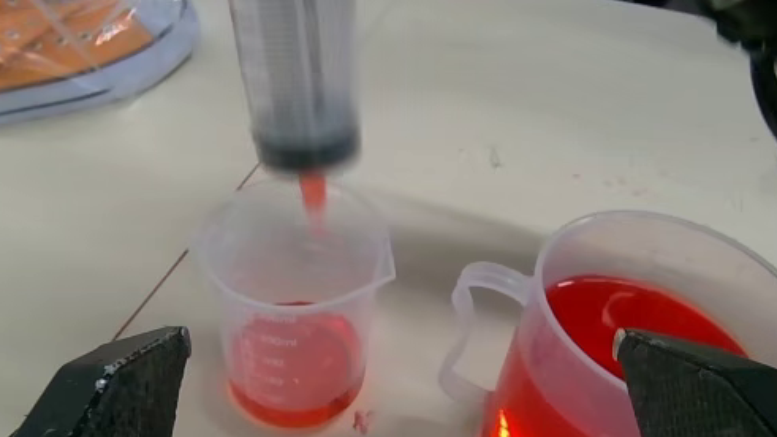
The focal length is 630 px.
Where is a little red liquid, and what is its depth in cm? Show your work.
Location: (296, 364)
Edge pixels: (231, 370), (363, 370)
Size in pixels = 363 - 231 = 132 px
Physical size ≈ 5.9 cm
Depth = focal length · physical size / size in pixels = 630 · 5.9 / 132 = 28.2 cm
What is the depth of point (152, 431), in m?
0.084
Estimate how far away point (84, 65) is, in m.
0.433
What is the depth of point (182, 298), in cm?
32.7
